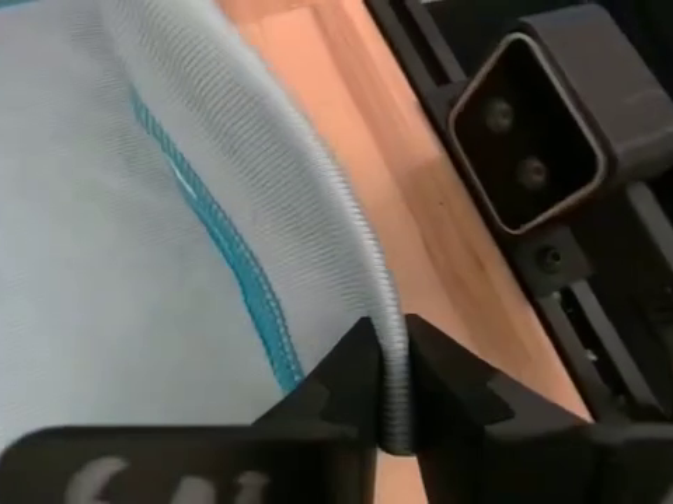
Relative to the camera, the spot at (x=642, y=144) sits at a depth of 9.6 centimetres.
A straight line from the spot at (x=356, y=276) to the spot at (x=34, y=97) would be 11.9 centimetres long.
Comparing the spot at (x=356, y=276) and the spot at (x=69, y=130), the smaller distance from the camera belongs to the spot at (x=356, y=276).
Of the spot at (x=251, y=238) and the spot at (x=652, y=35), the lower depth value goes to the spot at (x=251, y=238).
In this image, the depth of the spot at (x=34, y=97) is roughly 14.2 centimetres.
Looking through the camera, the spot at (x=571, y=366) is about 13.6 centimetres away.
